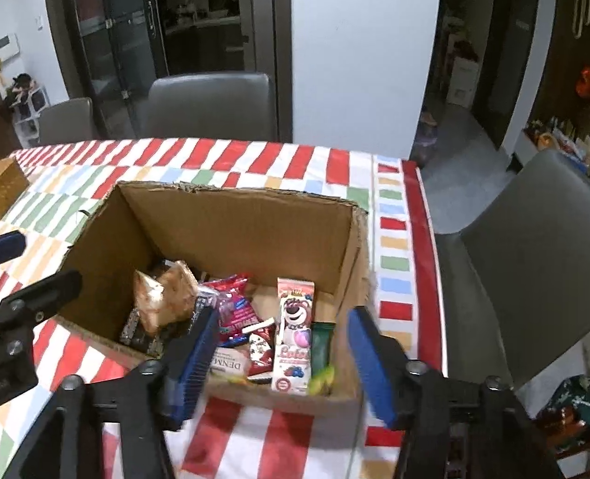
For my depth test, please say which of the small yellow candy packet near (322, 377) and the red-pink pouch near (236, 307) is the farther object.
red-pink pouch
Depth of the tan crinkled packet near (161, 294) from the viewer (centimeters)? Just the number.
25.1
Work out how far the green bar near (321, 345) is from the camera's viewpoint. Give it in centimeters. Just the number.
27.7
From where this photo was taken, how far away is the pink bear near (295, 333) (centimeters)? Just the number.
26.7
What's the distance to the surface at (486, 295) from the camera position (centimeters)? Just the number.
60.2
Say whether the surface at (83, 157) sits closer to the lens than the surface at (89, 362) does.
no
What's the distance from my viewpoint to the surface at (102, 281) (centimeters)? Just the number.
23.1
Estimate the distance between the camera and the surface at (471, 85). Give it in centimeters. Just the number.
245.1
